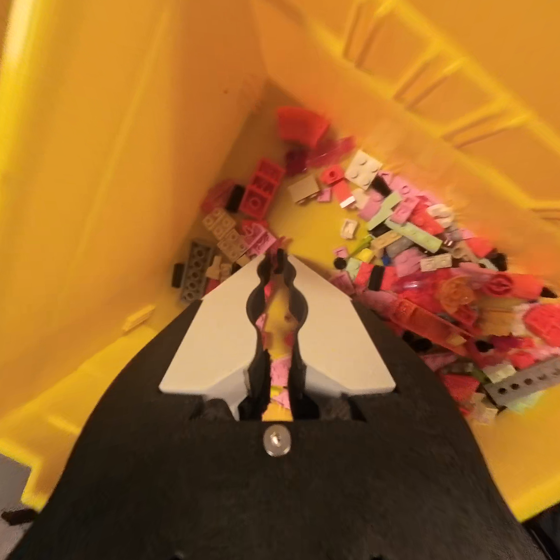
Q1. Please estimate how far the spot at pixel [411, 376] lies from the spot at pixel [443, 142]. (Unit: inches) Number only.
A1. 3.4

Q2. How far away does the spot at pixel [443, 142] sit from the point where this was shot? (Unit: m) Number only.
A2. 0.090

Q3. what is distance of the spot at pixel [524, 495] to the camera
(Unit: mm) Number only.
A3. 147

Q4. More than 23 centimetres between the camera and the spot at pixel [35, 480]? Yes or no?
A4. no

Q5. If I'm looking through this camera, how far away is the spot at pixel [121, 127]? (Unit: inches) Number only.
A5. 2.8

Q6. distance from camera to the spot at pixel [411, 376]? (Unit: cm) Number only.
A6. 6.7

